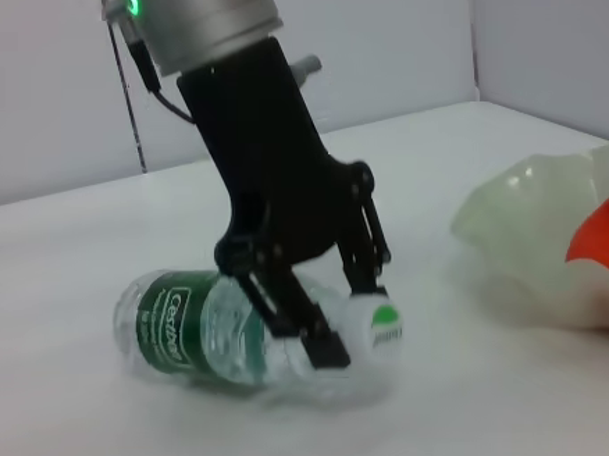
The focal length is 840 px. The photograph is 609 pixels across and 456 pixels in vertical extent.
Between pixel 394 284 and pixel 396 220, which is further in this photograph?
pixel 396 220

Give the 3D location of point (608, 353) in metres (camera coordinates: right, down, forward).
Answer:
(0.164, 0.068, 0.451)

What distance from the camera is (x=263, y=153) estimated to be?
36.0 cm

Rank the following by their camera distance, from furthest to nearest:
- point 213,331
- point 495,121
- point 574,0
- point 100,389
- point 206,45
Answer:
point 495,121 → point 574,0 → point 100,389 → point 213,331 → point 206,45

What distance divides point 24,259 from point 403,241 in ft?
1.07

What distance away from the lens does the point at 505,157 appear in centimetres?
79.5

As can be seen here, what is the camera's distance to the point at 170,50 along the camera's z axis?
35.6 cm

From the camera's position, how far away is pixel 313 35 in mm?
937

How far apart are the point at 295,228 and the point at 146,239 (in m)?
0.39

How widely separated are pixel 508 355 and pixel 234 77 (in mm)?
227

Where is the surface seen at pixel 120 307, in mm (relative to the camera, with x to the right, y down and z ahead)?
(-107, 47, 498)

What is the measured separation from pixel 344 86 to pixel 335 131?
52 millimetres

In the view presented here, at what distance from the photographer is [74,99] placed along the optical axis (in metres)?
0.89

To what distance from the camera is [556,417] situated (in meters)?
0.41

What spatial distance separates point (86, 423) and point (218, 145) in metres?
0.20

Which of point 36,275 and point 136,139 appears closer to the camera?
point 36,275

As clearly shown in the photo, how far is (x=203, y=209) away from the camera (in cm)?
78.6

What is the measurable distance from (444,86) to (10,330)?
60.1 centimetres

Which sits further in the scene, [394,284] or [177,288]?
[394,284]

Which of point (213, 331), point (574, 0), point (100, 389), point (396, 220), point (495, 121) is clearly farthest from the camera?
point (495, 121)

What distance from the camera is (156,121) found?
0.92 metres

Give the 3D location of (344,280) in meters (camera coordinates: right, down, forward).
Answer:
(0.028, 0.037, 0.600)

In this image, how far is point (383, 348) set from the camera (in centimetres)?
40.3
